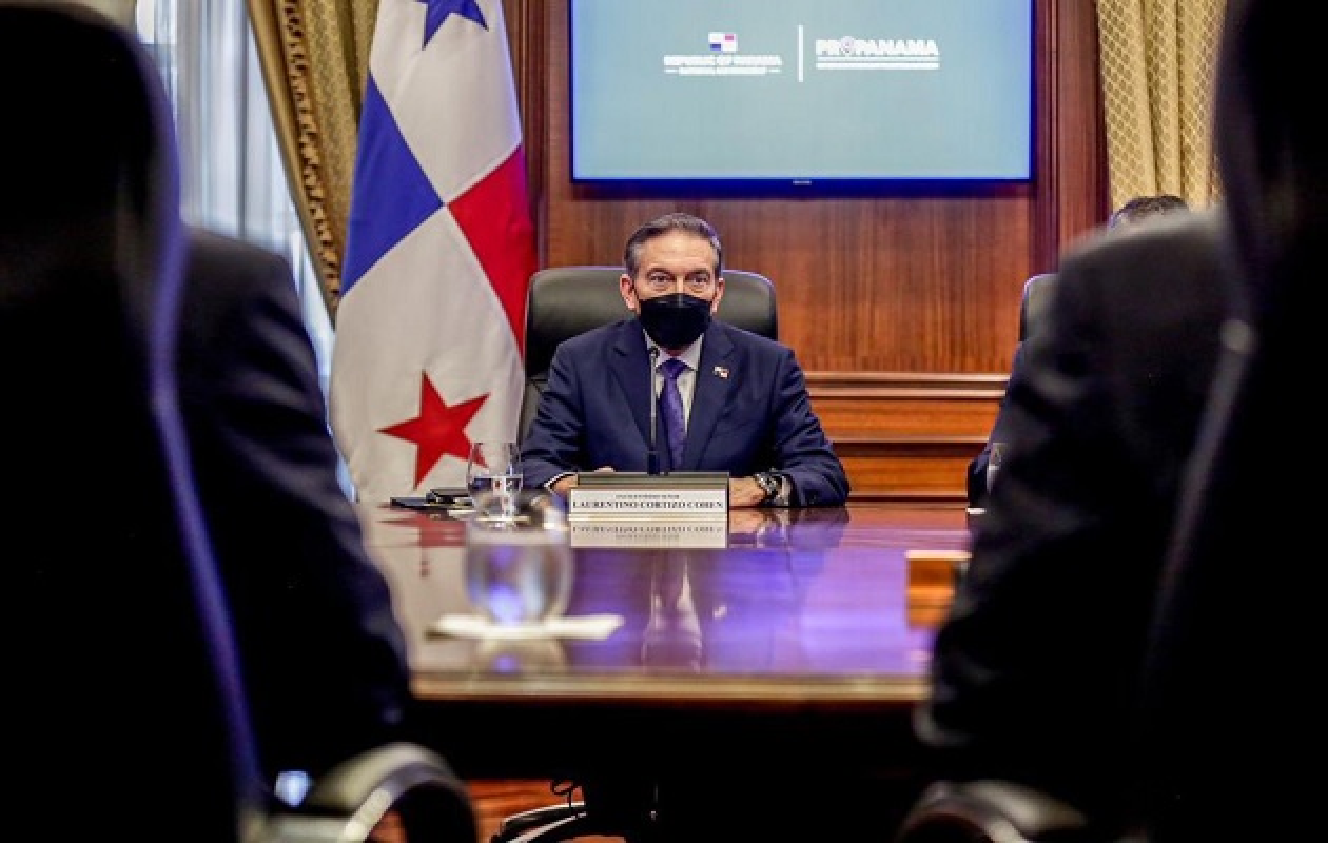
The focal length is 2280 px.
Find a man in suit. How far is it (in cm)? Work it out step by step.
Location: (1082, 519)
Edges: (1010, 776), (1162, 220)
Size in pixels = sqrt((1162 - 1010)^2 + (776 - 220)^2) = 576 px
Actual size: about 60.0 cm
Distance from the camera = focal length * actual size / size in pixels = 2280 * 60.0 / 576 = 237.5 cm
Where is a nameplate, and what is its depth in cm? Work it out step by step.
Location: (650, 496)
Edges: (568, 496), (728, 494)
Size in pixels = sqrt((728 - 568)^2 + (496 - 494)^2) = 160 px
Actual size: about 29.5 cm
Distance from the camera = focal length * actual size / size in pixels = 2280 * 29.5 / 160 = 420.4 cm
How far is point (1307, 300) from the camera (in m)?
2.033
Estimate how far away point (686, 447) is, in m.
5.297
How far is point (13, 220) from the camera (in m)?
2.122
